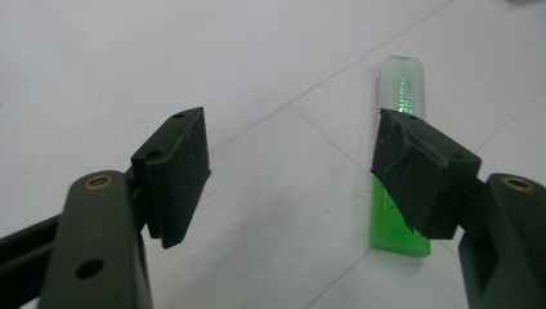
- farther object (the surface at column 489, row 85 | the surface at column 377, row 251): The surface at column 489, row 85
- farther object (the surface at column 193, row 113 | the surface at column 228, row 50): The surface at column 228, row 50
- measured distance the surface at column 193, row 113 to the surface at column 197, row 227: 6.3cm
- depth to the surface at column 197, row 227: 13.9cm
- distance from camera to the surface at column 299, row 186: 14.7cm
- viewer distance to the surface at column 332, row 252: 12.9cm
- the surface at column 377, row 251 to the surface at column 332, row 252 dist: 2.1cm
